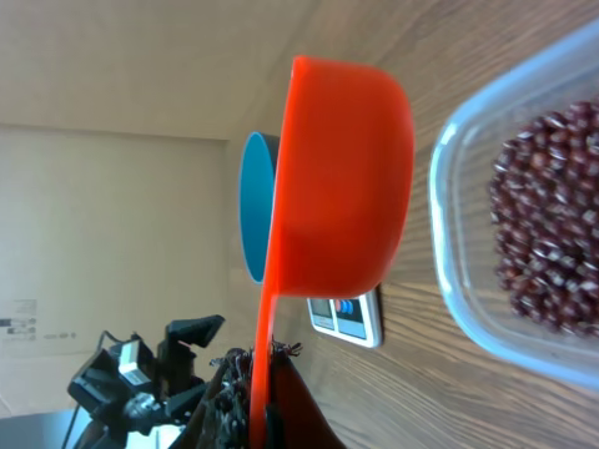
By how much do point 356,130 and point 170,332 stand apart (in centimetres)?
53.8

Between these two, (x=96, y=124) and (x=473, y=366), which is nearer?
(x=473, y=366)

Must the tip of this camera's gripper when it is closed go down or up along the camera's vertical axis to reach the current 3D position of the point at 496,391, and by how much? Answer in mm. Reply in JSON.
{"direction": "down", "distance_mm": 73}

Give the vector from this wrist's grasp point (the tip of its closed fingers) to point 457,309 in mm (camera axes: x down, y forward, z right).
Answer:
(6, 101, 81)

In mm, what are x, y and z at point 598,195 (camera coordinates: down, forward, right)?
(-11, 166, 116)

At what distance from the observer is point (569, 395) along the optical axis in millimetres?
226

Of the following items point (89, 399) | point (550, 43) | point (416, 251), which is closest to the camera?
point (550, 43)

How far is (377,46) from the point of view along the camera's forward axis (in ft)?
1.316

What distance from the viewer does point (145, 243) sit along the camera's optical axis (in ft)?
3.661

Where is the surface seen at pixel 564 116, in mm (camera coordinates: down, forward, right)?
(-47, 183, 114)

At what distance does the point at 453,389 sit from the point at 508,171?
179 millimetres

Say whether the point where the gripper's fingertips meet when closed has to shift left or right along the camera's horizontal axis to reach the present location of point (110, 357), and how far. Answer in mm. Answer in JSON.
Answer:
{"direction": "left", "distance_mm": 256}

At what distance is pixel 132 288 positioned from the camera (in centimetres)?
110.0

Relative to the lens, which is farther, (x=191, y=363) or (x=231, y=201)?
(x=231, y=201)

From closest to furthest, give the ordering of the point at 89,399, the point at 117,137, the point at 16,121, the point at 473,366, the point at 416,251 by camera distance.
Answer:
the point at 473,366 < the point at 416,251 < the point at 89,399 < the point at 16,121 < the point at 117,137

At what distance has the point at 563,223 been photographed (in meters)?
0.177

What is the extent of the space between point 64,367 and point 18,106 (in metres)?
0.667

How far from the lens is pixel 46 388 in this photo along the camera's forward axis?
1006mm

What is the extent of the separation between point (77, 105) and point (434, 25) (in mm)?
822

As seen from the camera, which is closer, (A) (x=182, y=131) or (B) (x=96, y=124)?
(B) (x=96, y=124)

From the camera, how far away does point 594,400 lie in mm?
214

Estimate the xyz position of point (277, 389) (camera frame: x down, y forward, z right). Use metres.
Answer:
(0.029, 0.072, -0.004)

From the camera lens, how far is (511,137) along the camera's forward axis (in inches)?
7.82

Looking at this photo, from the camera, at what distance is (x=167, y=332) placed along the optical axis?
566 mm

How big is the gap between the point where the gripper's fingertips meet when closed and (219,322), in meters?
0.504

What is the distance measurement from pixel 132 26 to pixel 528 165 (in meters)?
0.590

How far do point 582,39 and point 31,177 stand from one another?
1176mm
